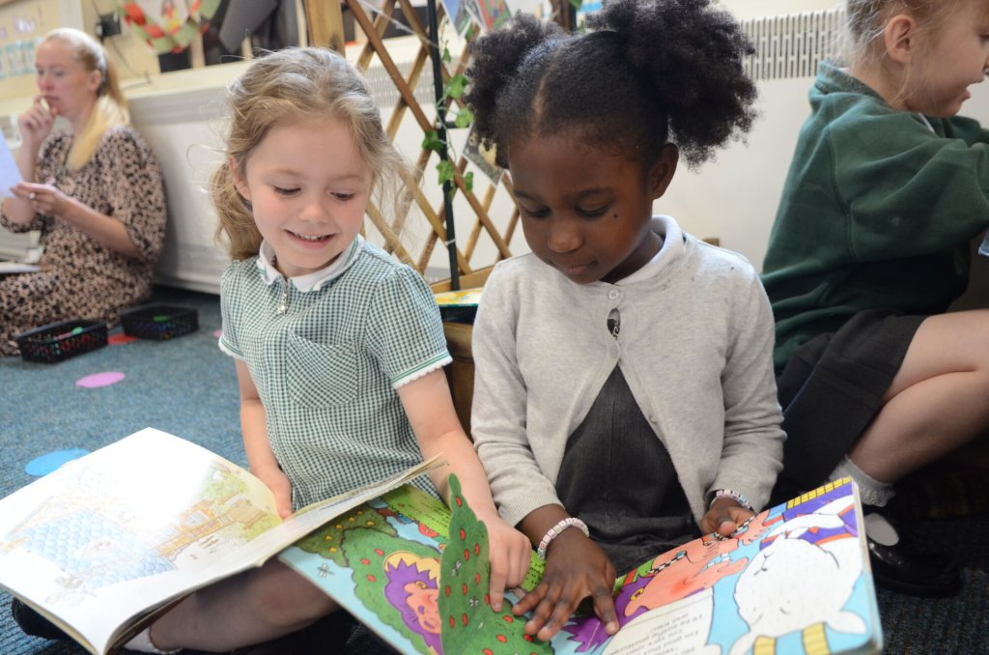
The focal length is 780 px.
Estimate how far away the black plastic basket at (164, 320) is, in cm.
211.5
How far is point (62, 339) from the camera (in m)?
1.968
